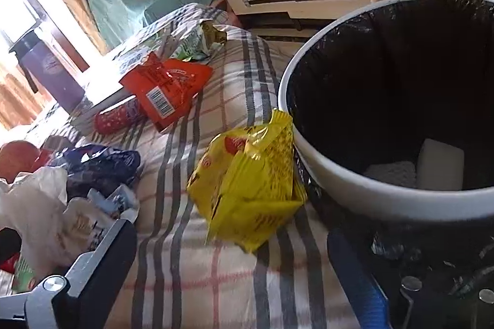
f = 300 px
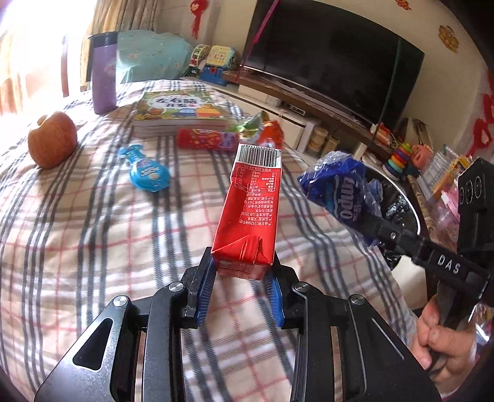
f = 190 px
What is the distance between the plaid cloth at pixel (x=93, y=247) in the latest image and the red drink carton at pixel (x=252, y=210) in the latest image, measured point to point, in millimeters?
149
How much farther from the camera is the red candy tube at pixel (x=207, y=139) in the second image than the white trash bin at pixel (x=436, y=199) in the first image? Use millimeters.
176
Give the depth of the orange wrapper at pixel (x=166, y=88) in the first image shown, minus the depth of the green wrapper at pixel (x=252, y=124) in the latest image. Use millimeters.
-51
